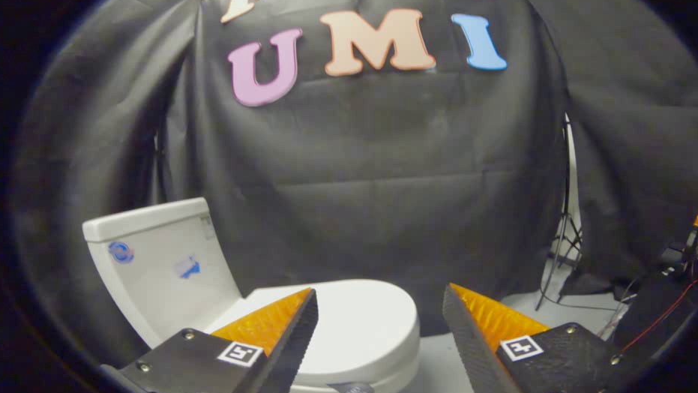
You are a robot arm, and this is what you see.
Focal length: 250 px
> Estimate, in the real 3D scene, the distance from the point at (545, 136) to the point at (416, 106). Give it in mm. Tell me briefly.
Roughly 504 millimeters in a straight line.
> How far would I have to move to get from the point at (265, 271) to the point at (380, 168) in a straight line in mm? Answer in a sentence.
It comes to 580 millimeters.
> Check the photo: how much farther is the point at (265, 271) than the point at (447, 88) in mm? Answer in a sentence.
The point at (265, 271) sits 119 millimeters further back.
